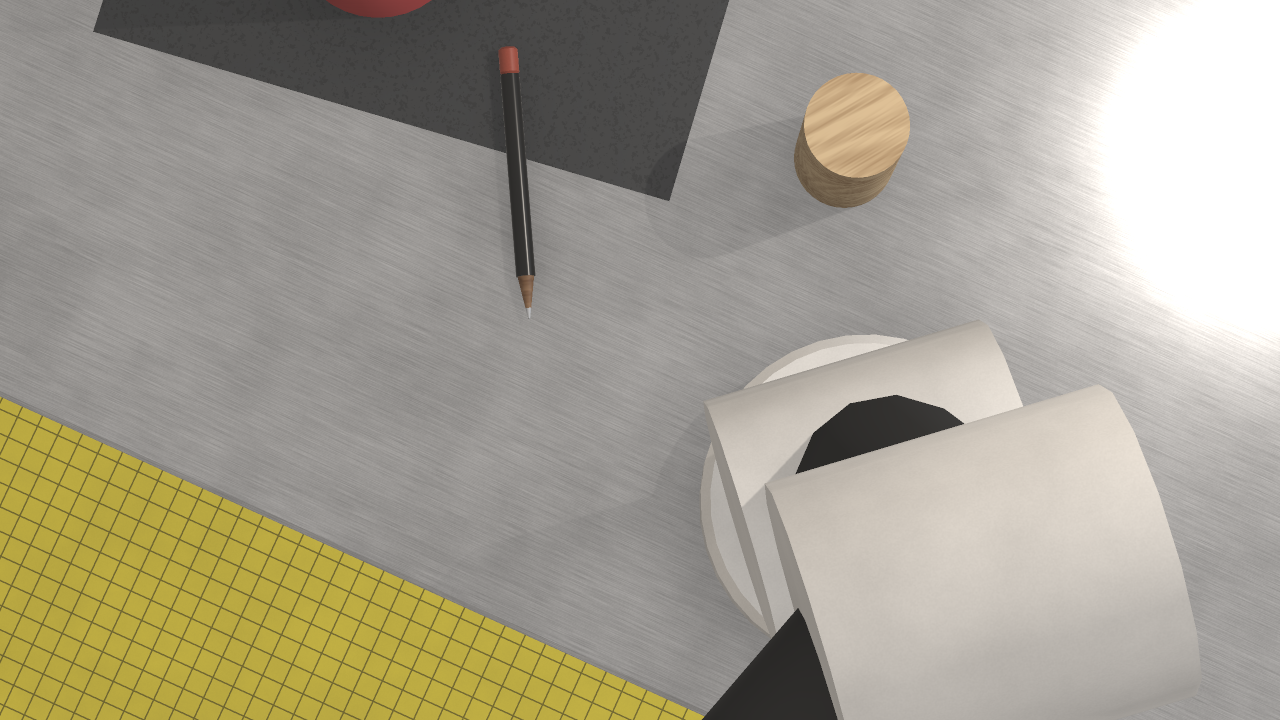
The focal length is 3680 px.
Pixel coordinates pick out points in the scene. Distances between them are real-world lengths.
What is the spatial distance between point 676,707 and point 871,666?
44.00 inches

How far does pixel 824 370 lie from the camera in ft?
4.746

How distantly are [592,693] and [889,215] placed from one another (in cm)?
74.2

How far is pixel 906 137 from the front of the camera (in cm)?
149.2

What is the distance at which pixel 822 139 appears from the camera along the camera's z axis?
149.1 cm

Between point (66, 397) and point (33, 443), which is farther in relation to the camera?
point (33, 443)

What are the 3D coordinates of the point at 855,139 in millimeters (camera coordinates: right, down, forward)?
(87, -89, 1491)

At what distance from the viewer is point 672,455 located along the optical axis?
1568 millimetres

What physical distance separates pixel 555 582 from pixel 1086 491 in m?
0.447

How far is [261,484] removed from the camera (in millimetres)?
1566

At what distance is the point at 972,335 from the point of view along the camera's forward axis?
143.7 centimetres

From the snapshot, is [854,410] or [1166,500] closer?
[854,410]

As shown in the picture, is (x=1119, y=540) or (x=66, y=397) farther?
(x=66, y=397)

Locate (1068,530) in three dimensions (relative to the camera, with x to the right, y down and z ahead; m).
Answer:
(0.134, 0.053, 1.150)

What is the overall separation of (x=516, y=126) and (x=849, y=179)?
0.525 ft

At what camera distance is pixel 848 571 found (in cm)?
115.1

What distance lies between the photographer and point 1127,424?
3.830ft
